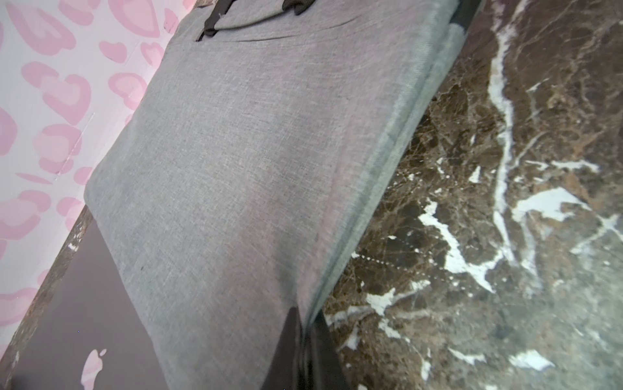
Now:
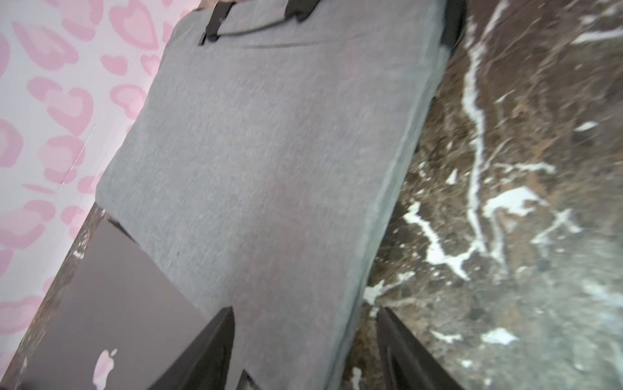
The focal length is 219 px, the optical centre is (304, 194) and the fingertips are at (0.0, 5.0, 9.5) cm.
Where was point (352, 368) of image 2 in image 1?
[358, 386]
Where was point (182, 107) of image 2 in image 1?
[171, 106]
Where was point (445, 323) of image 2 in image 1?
[466, 340]
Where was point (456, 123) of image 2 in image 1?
[481, 115]
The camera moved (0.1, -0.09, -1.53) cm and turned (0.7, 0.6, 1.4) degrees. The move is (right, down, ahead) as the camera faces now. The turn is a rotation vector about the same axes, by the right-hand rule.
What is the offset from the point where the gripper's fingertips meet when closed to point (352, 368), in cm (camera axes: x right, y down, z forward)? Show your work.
Same point in image 1: (358, 386)
Lens distortion: small
Corrected for the turn = (358, 386) rotated by (-0.7, -0.6, -1.4) degrees = (361, 389)
Shift in y = 389 - 368 = 21 px
Pixels from centre = 389 - 194 = 195 px
Depth = (focal length * move down - pixels from centre * move ahead) / shift = (219 * (-0.09) - 195 * (-1.53)) / 21 = (-19.71 - (-298.35)) / 21 = 278.64 / 21 = 13.3 cm
Right of the camera ≈ 2.9 cm
Down from the camera ≈ 10.0 cm
From the fingertips = (right, down, depth) - fingertips = (2.9, 10.0, 13.3) - (0.0, 5.0, 9.5) = (2.9, 5.0, 3.8) cm
Is that point where the fingertips would close? no
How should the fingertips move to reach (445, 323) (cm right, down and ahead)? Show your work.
Same point in image 1: (466, 340)
Lens distortion: small
Corrected for the turn = (466, 340) rotated by (-0.7, -0.6, -1.4) degrees = (467, 339)
Shift in x = 467 - 445 = 22 px
Pixels from centre = 467 - 304 = 163 px
Depth = (focal length * move right - pixels from centre * move ahead) / shift = (219 * 0.1 - 163 * (-1.53)) / 22 = (21.9 - (-249.39)) / 22 = 271.29 / 22 = 12.3 cm
Right of the camera ≈ 8.0 cm
Down from the camera ≈ 6.8 cm
From the fingertips = (right, down, depth) - fingertips = (8.0, 6.8, 12.3) - (0.0, 5.0, 9.5) = (8.0, 1.8, 2.8) cm
Is that point where the fingertips would close? no
